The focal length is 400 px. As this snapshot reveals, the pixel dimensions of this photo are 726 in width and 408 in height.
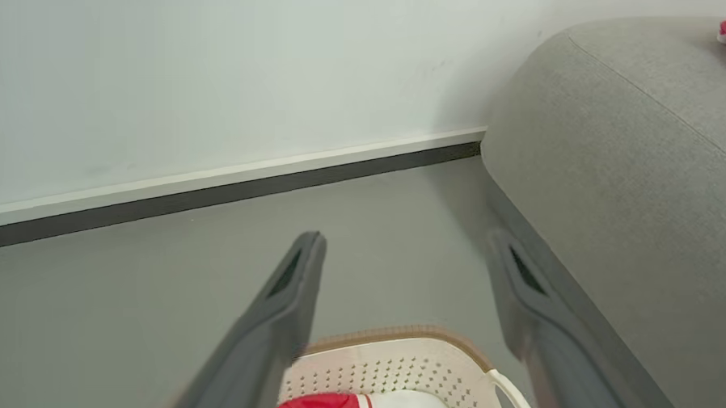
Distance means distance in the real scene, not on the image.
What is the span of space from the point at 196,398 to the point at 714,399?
1.604 feet

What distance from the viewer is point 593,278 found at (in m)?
0.46

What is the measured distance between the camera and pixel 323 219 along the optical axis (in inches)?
25.78

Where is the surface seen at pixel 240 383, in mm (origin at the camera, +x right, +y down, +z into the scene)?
(-21, 31, 68)

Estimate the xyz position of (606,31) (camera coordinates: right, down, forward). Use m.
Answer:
(0.302, -0.214, 0.464)

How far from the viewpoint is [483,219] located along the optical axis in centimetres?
67.6

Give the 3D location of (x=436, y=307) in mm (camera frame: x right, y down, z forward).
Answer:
(106, 149, 556)

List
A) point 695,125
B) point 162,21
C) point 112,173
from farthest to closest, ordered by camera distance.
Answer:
point 112,173, point 162,21, point 695,125

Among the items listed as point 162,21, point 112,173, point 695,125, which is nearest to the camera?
point 695,125

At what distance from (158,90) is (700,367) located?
2.198 ft

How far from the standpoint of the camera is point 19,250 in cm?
56.9

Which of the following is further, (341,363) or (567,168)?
(567,168)

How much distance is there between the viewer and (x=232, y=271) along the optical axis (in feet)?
1.89

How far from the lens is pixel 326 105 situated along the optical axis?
1.977 ft

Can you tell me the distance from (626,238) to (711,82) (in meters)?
0.18

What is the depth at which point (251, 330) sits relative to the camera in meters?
0.08

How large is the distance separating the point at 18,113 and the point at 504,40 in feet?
2.16

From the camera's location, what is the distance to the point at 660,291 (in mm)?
377

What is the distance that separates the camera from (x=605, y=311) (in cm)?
44.9

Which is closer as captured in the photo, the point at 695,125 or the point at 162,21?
the point at 695,125

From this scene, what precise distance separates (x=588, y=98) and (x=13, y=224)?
29.61 inches

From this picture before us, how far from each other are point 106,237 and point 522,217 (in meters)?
0.61
